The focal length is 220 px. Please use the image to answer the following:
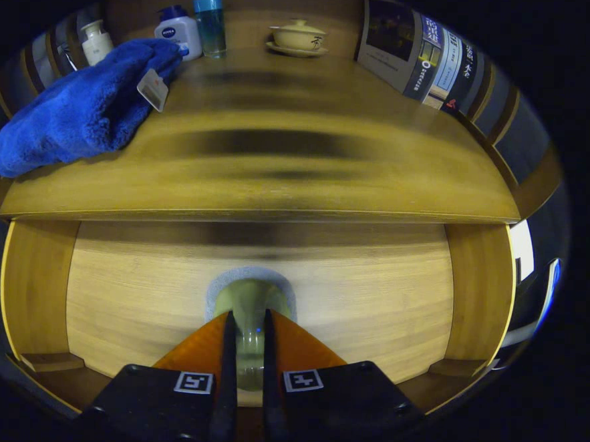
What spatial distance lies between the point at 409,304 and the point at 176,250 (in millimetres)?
268

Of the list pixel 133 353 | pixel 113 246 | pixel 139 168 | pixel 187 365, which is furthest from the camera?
pixel 113 246

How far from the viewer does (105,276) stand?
6.51 inches

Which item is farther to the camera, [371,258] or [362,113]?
[371,258]

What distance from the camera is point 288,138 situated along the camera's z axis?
12.4 cm

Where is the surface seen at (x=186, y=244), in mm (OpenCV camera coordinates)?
(-111, 28, 204)

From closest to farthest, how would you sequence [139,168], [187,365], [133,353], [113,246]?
[187,365], [139,168], [133,353], [113,246]

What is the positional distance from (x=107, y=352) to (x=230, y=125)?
285 mm

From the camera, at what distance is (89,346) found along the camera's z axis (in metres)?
0.12

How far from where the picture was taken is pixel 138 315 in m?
0.16

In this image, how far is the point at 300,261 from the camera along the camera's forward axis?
216 millimetres

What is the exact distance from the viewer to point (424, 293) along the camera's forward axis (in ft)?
0.72

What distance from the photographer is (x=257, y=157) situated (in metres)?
0.11

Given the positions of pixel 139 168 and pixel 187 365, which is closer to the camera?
pixel 187 365

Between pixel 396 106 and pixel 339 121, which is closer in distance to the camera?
pixel 339 121

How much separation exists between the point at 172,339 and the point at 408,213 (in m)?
0.23

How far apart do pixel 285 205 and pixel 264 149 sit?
0.04m

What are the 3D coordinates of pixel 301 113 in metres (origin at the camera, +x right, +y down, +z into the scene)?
(0.009, -0.088, 0.140)

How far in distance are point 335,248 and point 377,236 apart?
0.06m

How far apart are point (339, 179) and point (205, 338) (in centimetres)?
12.0

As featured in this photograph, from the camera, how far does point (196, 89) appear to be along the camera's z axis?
148 millimetres

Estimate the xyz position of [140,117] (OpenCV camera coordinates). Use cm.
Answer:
(-9.9, -8.4, 10.5)

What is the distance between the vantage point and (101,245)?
0.589 ft
